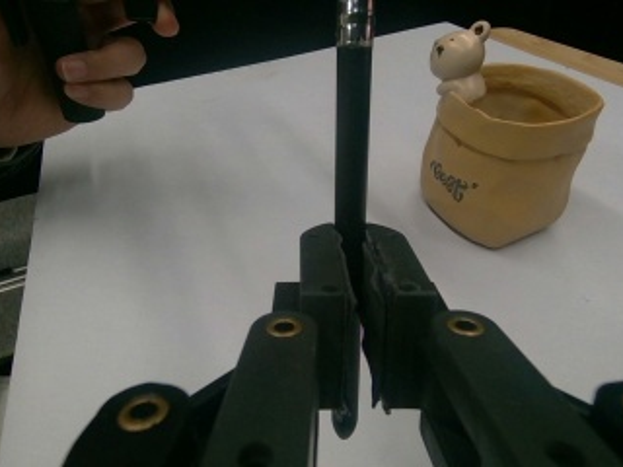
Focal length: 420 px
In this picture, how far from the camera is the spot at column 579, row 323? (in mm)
198 millimeters
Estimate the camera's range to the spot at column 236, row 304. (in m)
0.221 meters
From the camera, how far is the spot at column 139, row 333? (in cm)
21.0 centimeters
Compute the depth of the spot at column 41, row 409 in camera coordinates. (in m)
0.183 meters
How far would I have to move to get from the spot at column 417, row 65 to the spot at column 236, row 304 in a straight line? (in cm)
36.0 centimeters
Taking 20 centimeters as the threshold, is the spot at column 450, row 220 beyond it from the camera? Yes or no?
yes
